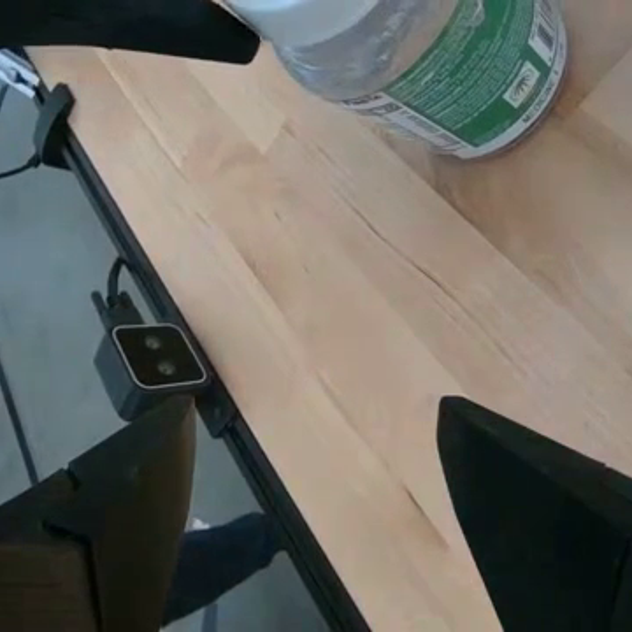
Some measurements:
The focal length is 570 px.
the bottle at pixel x=432, y=55 left/right of gripper: right
the bottle at pixel x=432, y=55 along-axis distance ahead of gripper: 6.7 centimeters
Gripper-view vertical move to the bottle at pixel x=432, y=55: up
